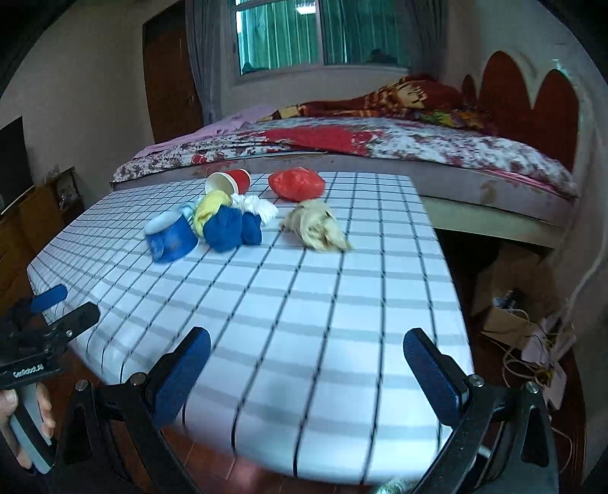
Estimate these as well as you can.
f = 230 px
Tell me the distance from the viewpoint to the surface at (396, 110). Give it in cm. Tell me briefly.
108.5 cm or so.
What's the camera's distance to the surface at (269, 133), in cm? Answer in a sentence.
I'd say 62.1 cm.
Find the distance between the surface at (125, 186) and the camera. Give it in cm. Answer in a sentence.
The surface at (125, 186) sits about 77.2 cm away.
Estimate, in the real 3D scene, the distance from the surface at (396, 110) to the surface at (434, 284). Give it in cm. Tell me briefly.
Approximately 132.6 cm.
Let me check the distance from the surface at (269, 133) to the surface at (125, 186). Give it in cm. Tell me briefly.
Straight line: 71.3 cm.
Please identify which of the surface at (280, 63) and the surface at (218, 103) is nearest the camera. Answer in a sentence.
The surface at (280, 63) is closest.
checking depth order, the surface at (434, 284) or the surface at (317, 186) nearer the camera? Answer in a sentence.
It looks like the surface at (434, 284) is nearer.
